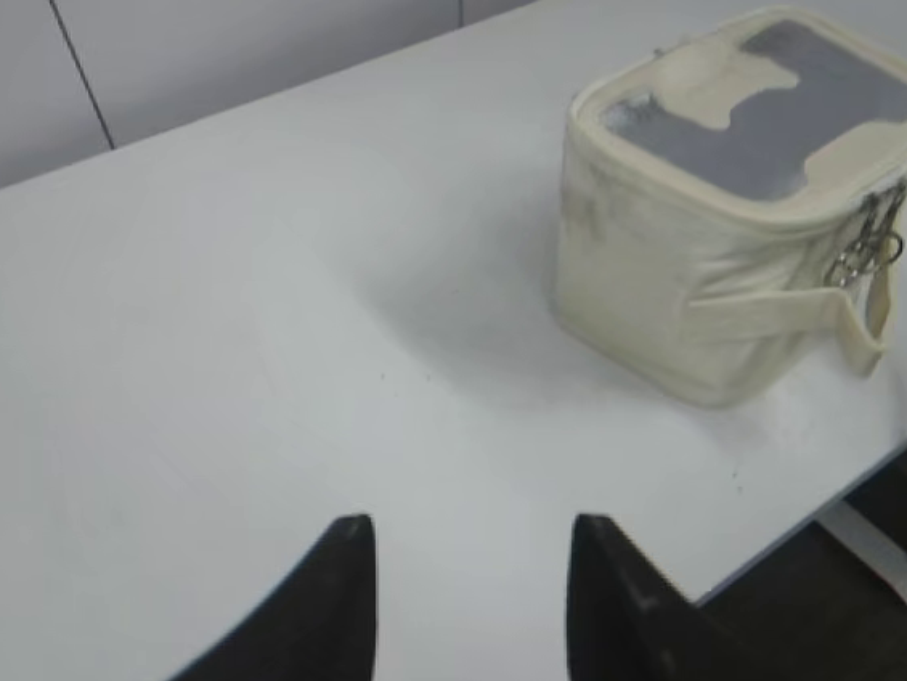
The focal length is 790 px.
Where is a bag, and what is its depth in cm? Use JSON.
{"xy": [713, 241], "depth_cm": 36.7}
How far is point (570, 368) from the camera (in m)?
0.476
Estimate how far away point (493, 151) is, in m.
0.634
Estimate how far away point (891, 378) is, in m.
0.462
